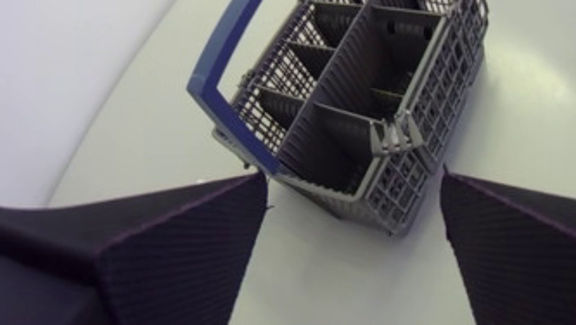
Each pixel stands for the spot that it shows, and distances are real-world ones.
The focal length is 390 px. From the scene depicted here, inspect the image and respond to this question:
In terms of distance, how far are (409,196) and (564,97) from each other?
179mm

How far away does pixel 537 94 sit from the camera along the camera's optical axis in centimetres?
30.7

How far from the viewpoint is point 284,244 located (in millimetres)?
387

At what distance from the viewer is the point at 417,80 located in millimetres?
247

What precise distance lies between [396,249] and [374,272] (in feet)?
0.091

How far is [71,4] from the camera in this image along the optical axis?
614mm

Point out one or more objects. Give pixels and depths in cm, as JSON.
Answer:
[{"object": "basket", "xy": [353, 73], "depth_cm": 31.1}]

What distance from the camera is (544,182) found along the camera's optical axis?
0.278m

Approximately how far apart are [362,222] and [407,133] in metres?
0.114

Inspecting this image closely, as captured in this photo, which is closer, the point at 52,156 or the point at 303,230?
the point at 303,230

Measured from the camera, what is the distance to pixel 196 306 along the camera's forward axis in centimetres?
7.2

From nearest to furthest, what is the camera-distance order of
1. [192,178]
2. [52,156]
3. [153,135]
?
[192,178] < [153,135] < [52,156]

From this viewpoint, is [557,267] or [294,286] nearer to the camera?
[557,267]

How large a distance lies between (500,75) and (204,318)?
1.182 feet

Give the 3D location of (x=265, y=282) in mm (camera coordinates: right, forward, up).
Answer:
(-25, 381, -121)

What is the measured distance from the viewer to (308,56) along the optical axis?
0.338m

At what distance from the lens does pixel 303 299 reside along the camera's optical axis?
352 millimetres

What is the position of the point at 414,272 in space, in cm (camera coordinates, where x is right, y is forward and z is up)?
(10.2, 31.1, -9.6)
